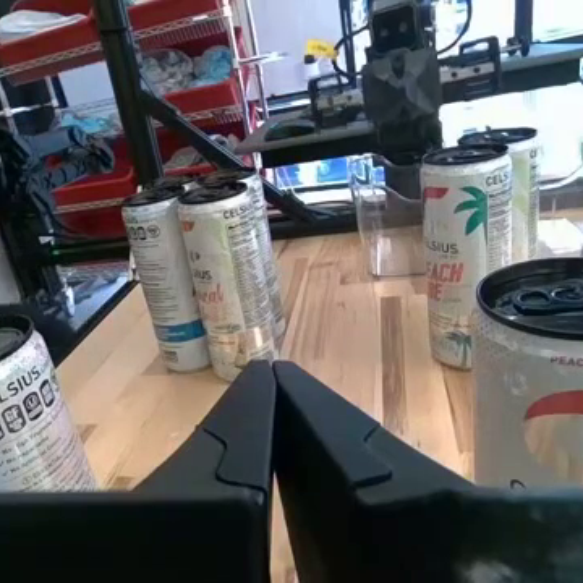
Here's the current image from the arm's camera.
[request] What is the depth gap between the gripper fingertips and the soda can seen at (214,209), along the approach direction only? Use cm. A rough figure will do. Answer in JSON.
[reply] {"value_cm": 28}
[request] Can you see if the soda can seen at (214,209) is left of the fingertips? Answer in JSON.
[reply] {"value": true}
